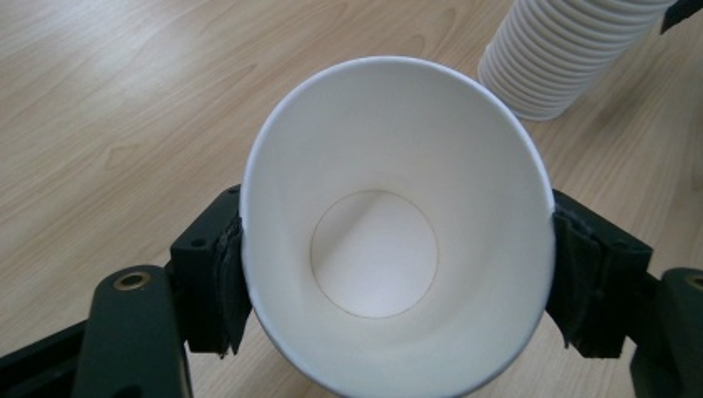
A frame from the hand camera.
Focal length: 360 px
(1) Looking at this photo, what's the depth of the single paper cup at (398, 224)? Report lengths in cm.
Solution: Approximately 14.0 cm
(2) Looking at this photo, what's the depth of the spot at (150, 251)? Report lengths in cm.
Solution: Approximately 17.7 cm
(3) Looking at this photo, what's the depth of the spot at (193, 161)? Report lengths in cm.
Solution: Approximately 20.3 cm
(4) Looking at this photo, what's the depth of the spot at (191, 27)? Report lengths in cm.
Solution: Approximately 24.9 cm
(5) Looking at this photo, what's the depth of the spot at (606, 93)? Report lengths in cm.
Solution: Approximately 27.8 cm
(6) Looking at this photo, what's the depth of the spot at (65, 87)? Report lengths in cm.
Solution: Approximately 21.4 cm
